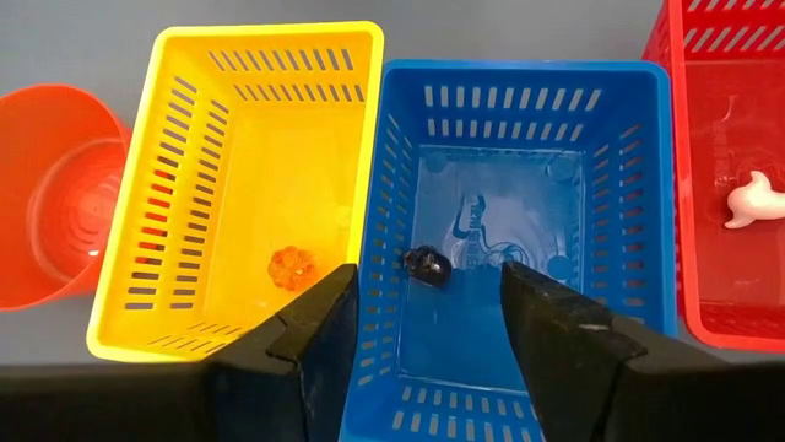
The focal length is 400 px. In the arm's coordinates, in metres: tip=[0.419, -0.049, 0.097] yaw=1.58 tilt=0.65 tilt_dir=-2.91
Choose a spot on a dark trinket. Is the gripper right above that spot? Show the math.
Dark trinket: at (427, 264)
Going straight down, the gripper lands at: (442, 309)
Offset right in the image ≈ -0.007 m
Offset up in the image ≈ 0.020 m
Image right, in the arm's axes = (cos(yaw), sin(yaw)) = (cos(1.58), sin(1.58)) = (-0.009, 1.000)
Image up, in the arm's axes = (-sin(yaw), cos(yaw)) = (-1.000, -0.009)
Move = offset right × image right + offset up × image up = -0.007 × (-0.009, 1.000) + 0.020 × (-1.000, -0.009) = (-0.020, -0.007) m
Target = tip + move = (0.419, -0.049) + (-0.020, -0.007) = (0.399, -0.056) m
Length of the move = √((-0.020)² + (-0.007)²) = 0.021 m
Lined up (within 0.02 m)? 0.021 ≥ 0.02, so no
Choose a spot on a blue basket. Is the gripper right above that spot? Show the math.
Blue basket: at (521, 233)
Going straight down, the gripper lands at: (442, 309)
Offset right in the image ≈ 0.040 m
Offset up in the image ≈ 0.038 m
Image right, in the arm's axes = (cos(yaw), sin(yaw)) = (cos(1.58), sin(1.58)) = (-0.009, 1.000)
Image up, in the arm's axes = (-sin(yaw), cos(yaw)) = (-1.000, -0.009)
Move = offset right × image right + offset up × image up = 0.040 × (-0.009, 1.000) + 0.038 × (-1.000, -0.009) = (-0.038, 0.040) m
Target = tip + move = (0.419, -0.049) + (-0.038, 0.040) = (0.381, -0.009) m
Length of the move = √((-0.038)² + 0.040²) = 0.055 m
Lined up (within 0.02 m)? 0.055 ≥ 0.02, so no
